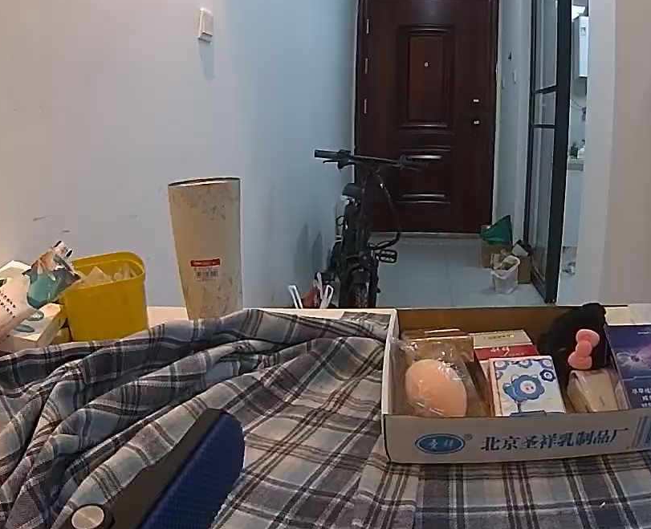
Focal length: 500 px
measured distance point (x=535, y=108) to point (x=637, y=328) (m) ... 2.87
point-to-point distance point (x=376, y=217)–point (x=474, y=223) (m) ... 0.86
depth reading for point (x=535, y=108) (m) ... 2.79
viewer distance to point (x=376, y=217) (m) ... 4.24
